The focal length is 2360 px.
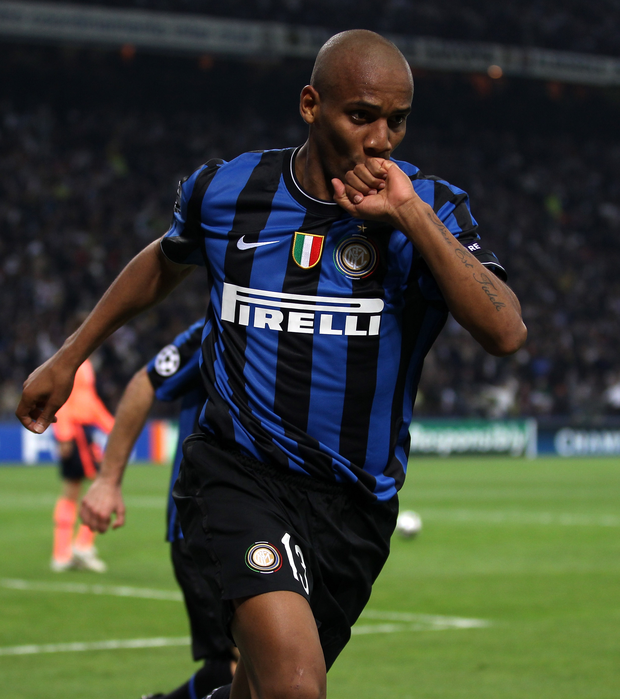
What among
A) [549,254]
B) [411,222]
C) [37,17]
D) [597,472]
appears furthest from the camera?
[549,254]

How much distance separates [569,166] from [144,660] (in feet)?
202

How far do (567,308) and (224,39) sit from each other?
11.9 meters

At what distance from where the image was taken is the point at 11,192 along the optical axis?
55.6 metres

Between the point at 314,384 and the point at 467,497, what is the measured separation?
90.5 ft

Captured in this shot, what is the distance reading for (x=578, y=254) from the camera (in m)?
67.9

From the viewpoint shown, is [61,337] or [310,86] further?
[61,337]

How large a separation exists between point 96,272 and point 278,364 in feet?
153

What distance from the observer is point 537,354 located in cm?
5947

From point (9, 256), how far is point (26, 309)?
3.00m

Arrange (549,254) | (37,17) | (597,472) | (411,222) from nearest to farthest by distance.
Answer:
(411,222) → (597,472) → (37,17) → (549,254)

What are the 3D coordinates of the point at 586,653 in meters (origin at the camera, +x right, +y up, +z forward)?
(1.57, -1.73, 13.38)

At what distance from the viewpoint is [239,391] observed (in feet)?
21.1

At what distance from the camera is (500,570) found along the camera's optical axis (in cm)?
2027

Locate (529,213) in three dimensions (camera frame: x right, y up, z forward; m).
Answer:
(6.40, 3.96, 68.94)

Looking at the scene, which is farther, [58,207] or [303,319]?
[58,207]

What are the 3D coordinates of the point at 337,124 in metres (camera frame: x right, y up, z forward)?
(0.07, 0.58, 6.12)

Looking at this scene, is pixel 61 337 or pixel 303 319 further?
pixel 61 337

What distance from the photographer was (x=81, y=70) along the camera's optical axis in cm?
6244

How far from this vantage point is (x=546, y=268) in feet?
215

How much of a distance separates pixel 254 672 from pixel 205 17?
184 feet

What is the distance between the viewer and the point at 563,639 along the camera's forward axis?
46.8 feet

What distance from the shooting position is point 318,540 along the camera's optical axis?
6.27 meters
